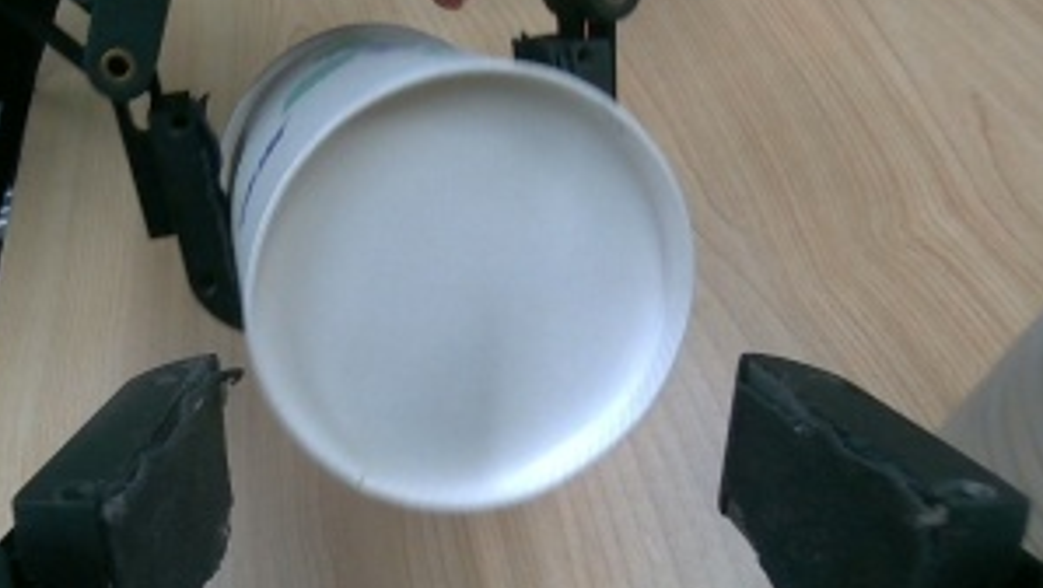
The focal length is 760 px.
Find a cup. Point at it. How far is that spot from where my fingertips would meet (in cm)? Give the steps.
Where the fingertips would meet: at (475, 407), depth ≈ 11.2 cm
Cup: at (463, 253), depth ≈ 9.5 cm
Ahead = object depth − fingertip depth = 9.5 − 11.2 = -1.7 cm
Right of the fingertips ≈ -0.3 cm
Down from the fingertips ≈ -2.0 cm
Distance = √(ahead² + right² + down²) = √((-1.7)² + (-0.3)² + (-2.0)²) = 2.6 cm
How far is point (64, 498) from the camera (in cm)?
6.6
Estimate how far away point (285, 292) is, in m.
0.093
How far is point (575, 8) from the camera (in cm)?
13.9
